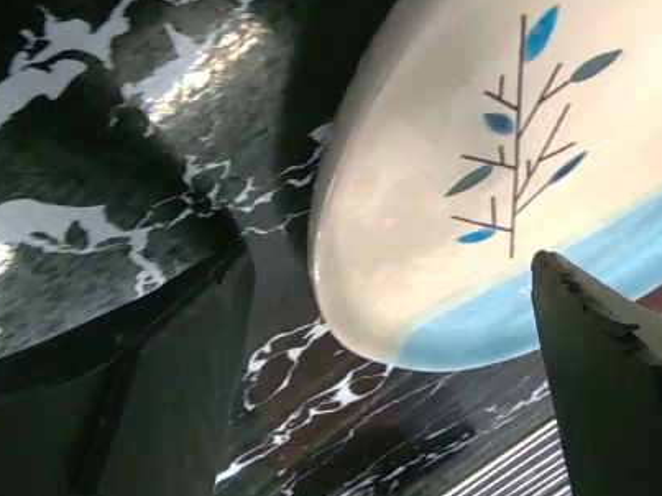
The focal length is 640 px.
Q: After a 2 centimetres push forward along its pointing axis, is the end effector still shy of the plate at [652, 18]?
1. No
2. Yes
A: 2
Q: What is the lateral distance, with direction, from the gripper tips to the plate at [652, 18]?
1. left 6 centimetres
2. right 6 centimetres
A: 2
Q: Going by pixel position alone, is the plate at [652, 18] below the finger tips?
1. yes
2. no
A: 2
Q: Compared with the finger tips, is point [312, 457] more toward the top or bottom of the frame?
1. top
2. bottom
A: 2
